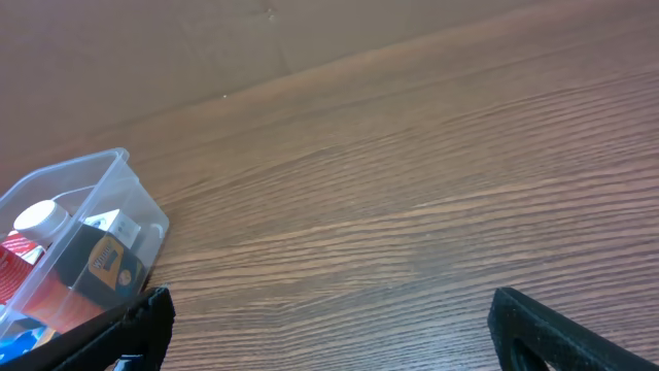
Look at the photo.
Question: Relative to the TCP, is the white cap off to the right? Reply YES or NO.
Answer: NO

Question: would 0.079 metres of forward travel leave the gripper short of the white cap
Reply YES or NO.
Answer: YES

